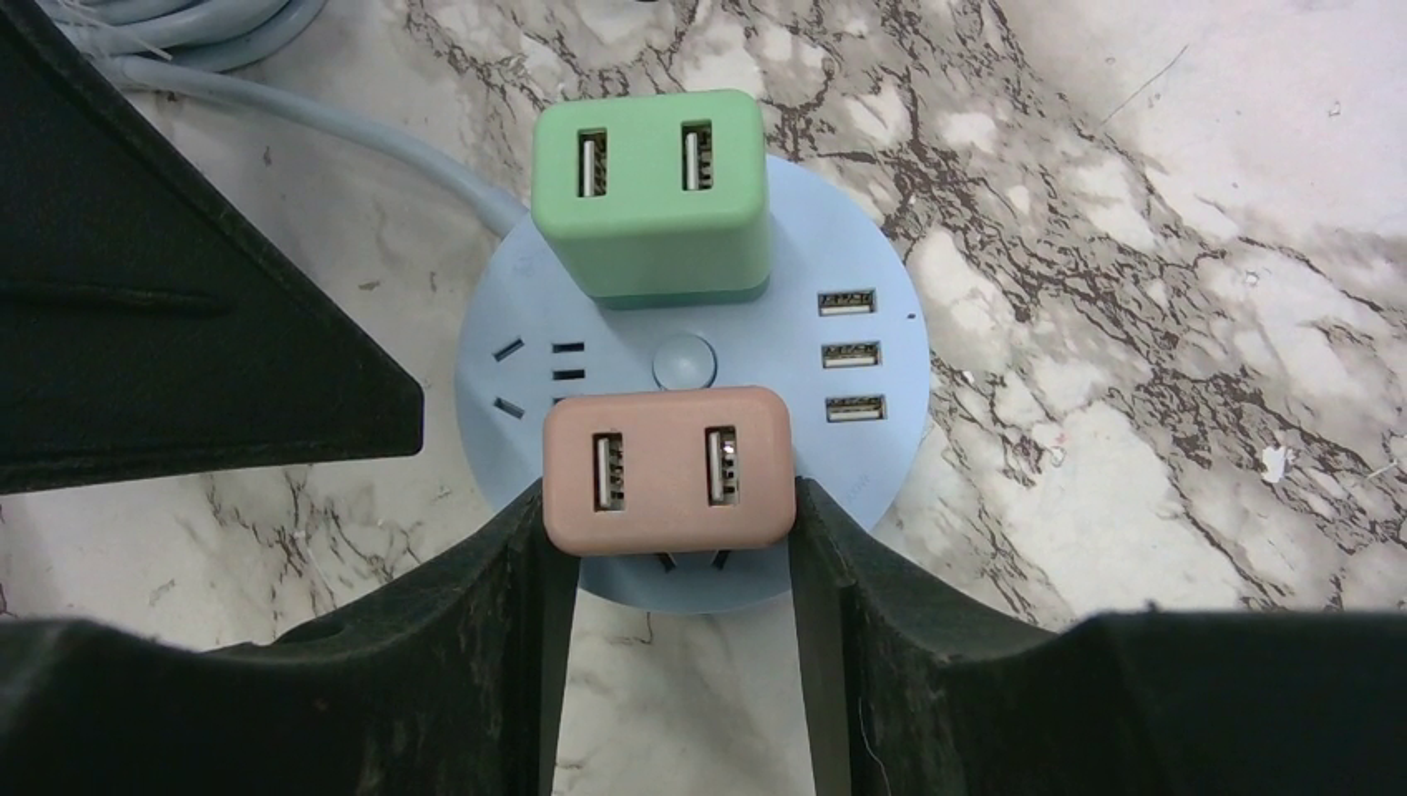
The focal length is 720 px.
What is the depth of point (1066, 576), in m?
0.174
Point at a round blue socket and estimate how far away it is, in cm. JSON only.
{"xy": [823, 340], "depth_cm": 15.8}
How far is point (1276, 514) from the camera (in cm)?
17.0
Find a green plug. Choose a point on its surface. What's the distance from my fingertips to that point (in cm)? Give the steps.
Where the fingertips would meet: at (682, 493), depth ≈ 14.9 cm
Green plug: at (652, 219), depth ≈ 11.9 cm
Forward = object depth - fingertip depth = 11.9 - 14.9 = -3.0 cm
Right of the fingertips ≈ -0.4 cm
Down from the fingertips ≈ -4.9 cm
Straight-line distance = sqrt(forward^2 + right^2 + down^2) = sqrt((-3.0)^2 + (-0.4)^2 + (-4.9)^2) = 5.8 cm
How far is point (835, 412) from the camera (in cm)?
15.6
